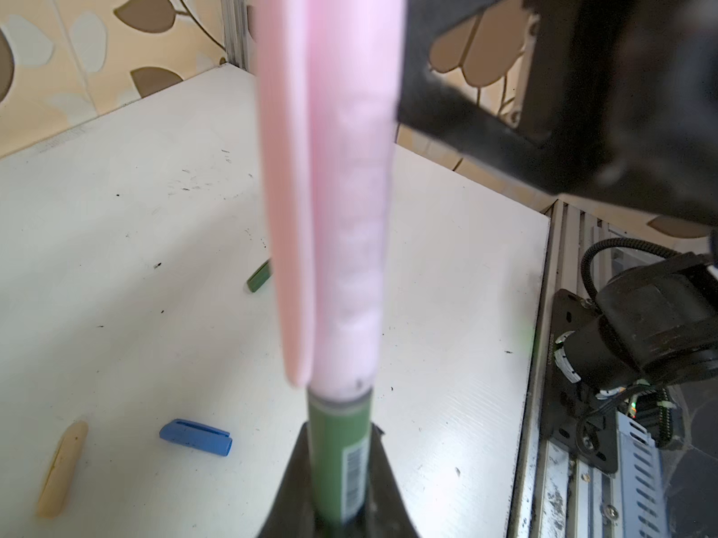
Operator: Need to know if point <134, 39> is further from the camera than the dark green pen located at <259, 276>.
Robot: yes
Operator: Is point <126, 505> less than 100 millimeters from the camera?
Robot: no
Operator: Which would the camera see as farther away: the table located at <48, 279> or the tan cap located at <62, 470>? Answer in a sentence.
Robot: Looking at the table located at <48, 279> and the tan cap located at <62, 470>, the one further back is the table.
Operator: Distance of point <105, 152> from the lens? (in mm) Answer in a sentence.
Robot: Measured from the camera, point <105, 152> is 412 millimeters away.
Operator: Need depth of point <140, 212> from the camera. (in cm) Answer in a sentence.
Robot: Point <140, 212> has a depth from the camera of 36.6 centimeters.
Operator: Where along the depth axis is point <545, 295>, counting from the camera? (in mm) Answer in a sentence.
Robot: The distance between the lens and point <545, 295> is 429 millimeters.
